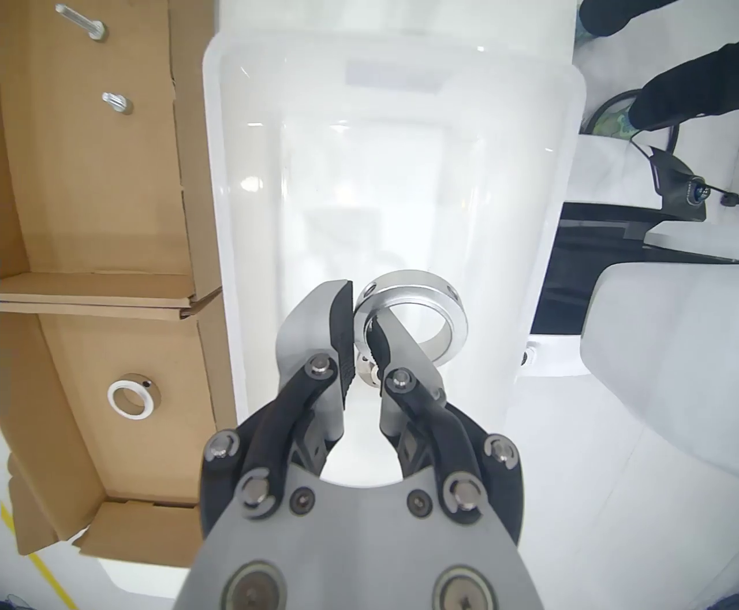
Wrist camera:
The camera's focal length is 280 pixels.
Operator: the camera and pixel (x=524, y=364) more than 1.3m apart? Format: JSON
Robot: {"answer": false}
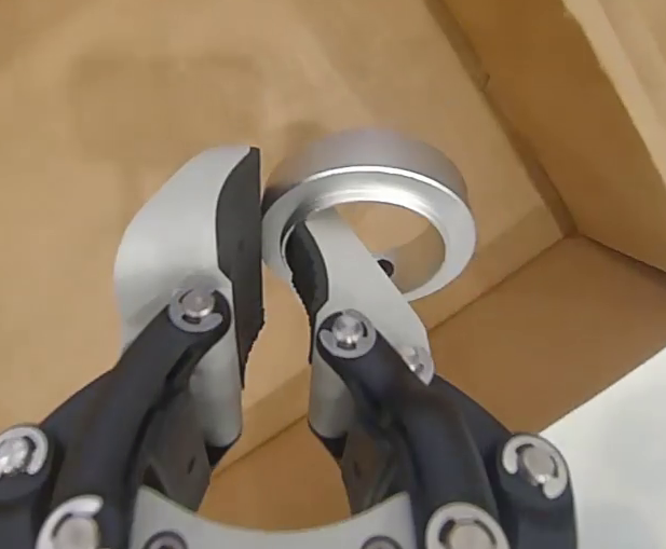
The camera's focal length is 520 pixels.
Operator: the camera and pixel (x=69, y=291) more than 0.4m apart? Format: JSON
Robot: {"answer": false}
